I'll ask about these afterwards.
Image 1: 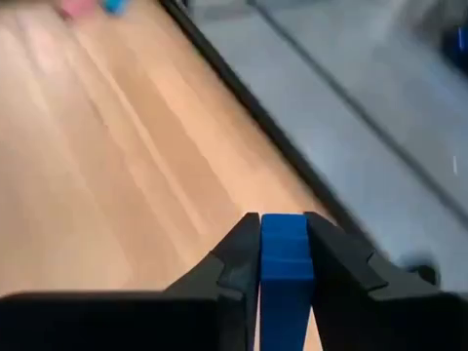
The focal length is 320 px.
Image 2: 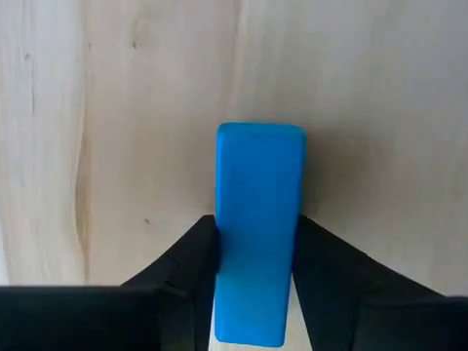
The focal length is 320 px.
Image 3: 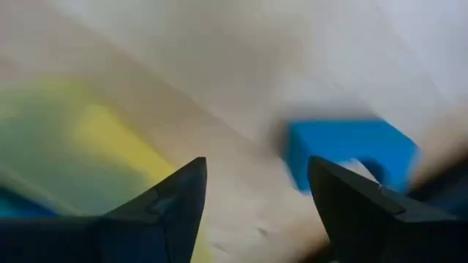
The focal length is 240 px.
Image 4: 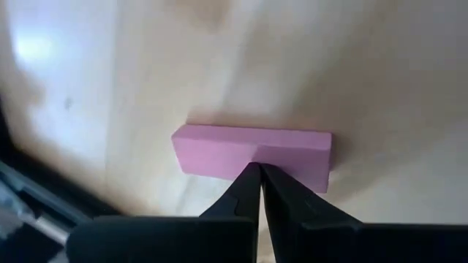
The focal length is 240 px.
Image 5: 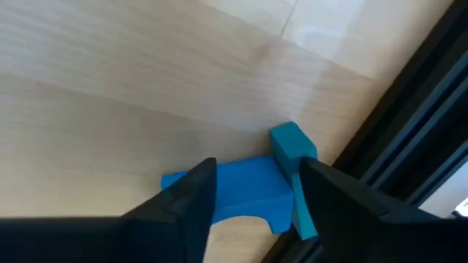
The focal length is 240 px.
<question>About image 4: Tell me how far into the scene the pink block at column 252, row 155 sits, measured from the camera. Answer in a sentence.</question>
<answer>Measured from the camera, the pink block at column 252, row 155 is 0.107m away.</answer>
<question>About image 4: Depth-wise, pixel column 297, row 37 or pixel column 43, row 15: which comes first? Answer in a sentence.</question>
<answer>For pixel column 297, row 37 versus pixel column 43, row 15, closer to the camera is pixel column 297, row 37.</answer>
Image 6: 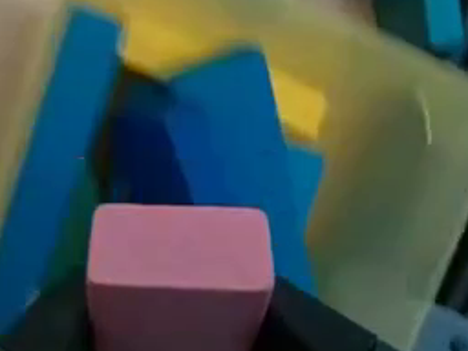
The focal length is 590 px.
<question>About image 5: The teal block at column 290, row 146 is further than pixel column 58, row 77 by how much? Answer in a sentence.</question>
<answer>Taking pixel column 58, row 77 as the reference, the teal block at column 290, row 146 is farther away by 0.022m.</answer>
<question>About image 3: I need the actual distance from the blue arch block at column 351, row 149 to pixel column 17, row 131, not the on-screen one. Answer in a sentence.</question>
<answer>A string stretched from the blue arch block at column 351, row 149 to pixel column 17, row 131 would measure 0.183m.</answer>
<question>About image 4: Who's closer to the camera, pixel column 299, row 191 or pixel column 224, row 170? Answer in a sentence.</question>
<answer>Of pixel column 299, row 191 and pixel column 224, row 170, the camera is closer to pixel column 299, row 191.</answer>
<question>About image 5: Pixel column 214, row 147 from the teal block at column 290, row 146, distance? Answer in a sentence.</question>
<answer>The segment joining pixel column 214, row 147 and the teal block at column 290, row 146 has a length of 0.039m.</answer>
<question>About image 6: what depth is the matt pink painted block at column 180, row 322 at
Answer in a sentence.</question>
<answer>The distance from the camera to the matt pink painted block at column 180, row 322 comes out to 0.087m.</answer>
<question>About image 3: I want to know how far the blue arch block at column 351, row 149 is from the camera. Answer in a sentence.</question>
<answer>Along the camera's viewing axis, the blue arch block at column 351, row 149 is 0.128m out.</answer>
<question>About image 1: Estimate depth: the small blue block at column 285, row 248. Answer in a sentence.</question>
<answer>In camera coordinates, the small blue block at column 285, row 248 has a depth of 0.090m.</answer>
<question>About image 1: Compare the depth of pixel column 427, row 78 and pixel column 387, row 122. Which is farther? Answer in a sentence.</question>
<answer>Between pixel column 427, row 78 and pixel column 387, row 122, the greater distance from the camera belongs to pixel column 427, row 78.</answer>
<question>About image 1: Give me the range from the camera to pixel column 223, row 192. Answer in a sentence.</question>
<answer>The distance between the lens and pixel column 223, row 192 is 0.408m.</answer>
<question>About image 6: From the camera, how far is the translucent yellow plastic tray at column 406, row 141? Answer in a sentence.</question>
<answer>Along the camera's viewing axis, the translucent yellow plastic tray at column 406, row 141 is 0.202m out.</answer>
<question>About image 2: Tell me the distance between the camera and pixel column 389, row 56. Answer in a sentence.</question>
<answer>The z-distance from the camera to pixel column 389, row 56 is 0.094m.</answer>
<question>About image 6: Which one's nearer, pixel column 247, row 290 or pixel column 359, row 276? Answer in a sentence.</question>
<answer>Of the two, pixel column 247, row 290 and pixel column 359, row 276, the one nearest the camera is pixel column 247, row 290.</answer>
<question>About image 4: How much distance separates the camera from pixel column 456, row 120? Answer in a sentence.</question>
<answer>Pixel column 456, row 120 is at a depth of 0.081m.</answer>
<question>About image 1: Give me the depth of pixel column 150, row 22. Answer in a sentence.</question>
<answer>The camera sees pixel column 150, row 22 at a depth of 0.549m.</answer>
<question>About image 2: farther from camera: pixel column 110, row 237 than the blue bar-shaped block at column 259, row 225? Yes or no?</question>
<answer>Yes.</answer>
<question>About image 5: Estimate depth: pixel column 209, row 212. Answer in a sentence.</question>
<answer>Pixel column 209, row 212 lies at roughly 0.091m from the camera.</answer>
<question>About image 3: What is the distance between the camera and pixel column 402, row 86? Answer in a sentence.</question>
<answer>The distance between the lens and pixel column 402, row 86 is 0.136m.</answer>
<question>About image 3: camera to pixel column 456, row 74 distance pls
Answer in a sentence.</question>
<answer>The estimated depth of pixel column 456, row 74 from the camera is 0.135m.</answer>
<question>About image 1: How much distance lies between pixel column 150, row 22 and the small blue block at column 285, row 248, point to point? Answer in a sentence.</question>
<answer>The distance of pixel column 150, row 22 from the small blue block at column 285, row 248 is about 0.564m.</answer>
